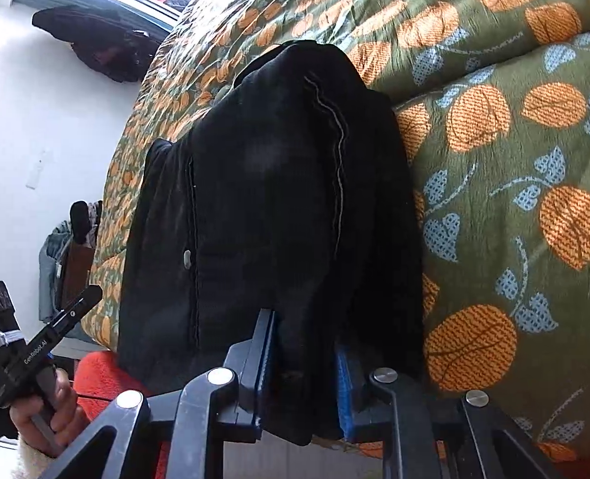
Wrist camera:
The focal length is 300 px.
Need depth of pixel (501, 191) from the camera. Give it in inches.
3.7 in.
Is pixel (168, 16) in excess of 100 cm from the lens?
Yes.
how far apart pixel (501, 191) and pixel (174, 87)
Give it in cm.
67.3 cm.
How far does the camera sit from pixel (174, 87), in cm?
57.2 cm.
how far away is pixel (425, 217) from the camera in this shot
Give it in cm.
11.7 cm.
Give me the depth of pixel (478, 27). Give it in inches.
4.3 in.
